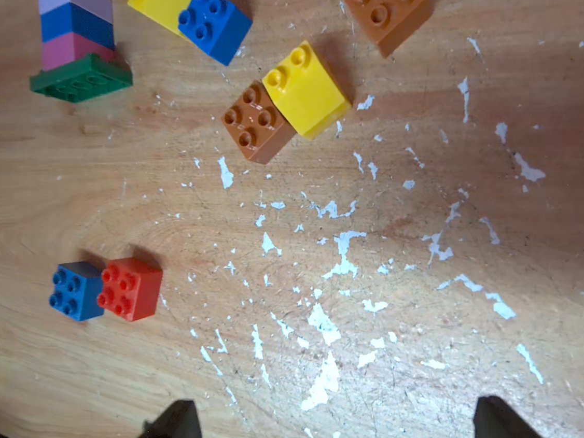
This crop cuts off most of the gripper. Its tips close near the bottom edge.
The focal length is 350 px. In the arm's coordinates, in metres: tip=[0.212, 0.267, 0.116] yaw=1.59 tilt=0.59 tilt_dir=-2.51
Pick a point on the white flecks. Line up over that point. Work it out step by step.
White flecks: at (323, 371)
Going straight down, the gripper lands at: (405, 319)
Gap right in the image ≈ -0.049 m
Gap up in the image ≈ -0.034 m
Image right, in the arm's axes = (cos(yaw), sin(yaw)) = (cos(1.59), sin(1.59)) = (-0.019, 1.000)
Image up, in the arm's axes = (-sin(yaw), cos(yaw)) = (-1.000, -0.019)
Move = gap right × image right + gap up × image up = -0.049 × (-0.019, 1.000) + (-0.034) × (-1.000, -0.019) = (0.035, -0.048) m
Goal = tip + move = (0.212, 0.267) + (0.035, -0.048) = (0.247, 0.219) m
Length of the move = √(0.035² + (-0.048)²) = 0.059 m
Lined up before the move (within 0.02 m)? 0.059 ≥ 0.02, so no
